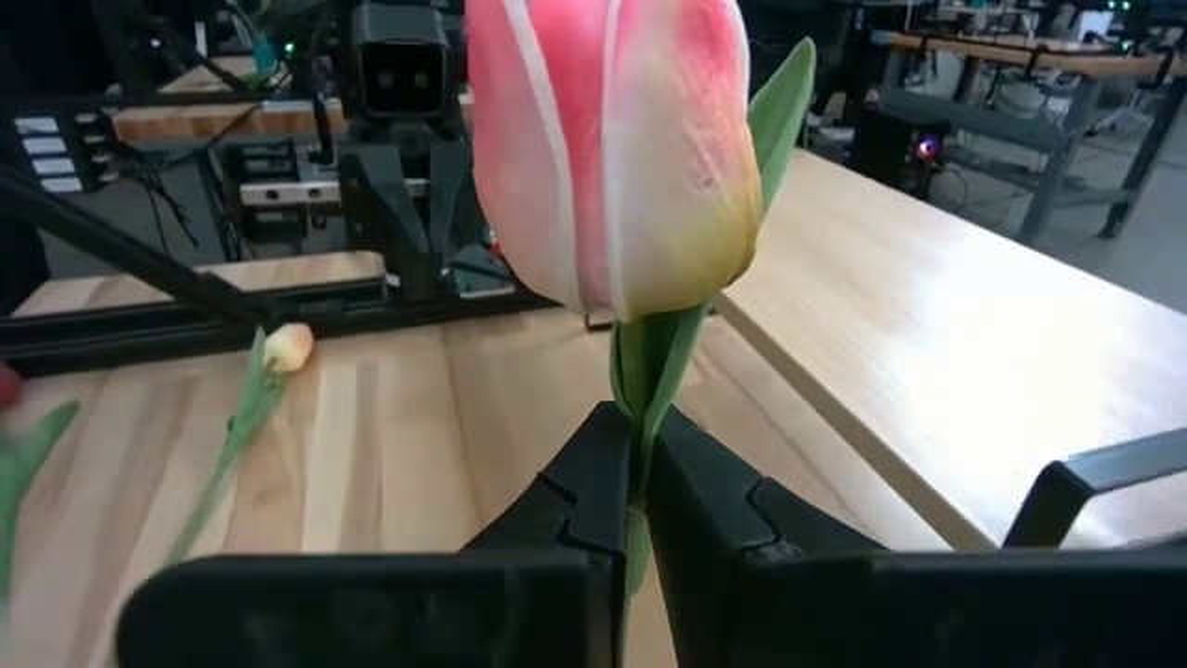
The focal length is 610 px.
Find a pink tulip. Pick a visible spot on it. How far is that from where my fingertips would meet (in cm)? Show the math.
Where the fingertips would meet: at (648, 430), depth ≈ 10.9 cm
Pink tulip: at (616, 167), depth ≈ 8.2 cm
Forward = object depth - fingertip depth = 8.2 - 10.9 = -2.7 cm
Right of the fingertips ≈ -0.7 cm
Down from the fingertips ≈ -4.0 cm
Distance = √(forward² + right² + down²) = √((-2.7)² + (-0.7)² + (-4.0)²) = 4.9 cm
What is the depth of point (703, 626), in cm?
6.9
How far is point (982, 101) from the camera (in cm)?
295.6
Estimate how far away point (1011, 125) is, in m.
2.694
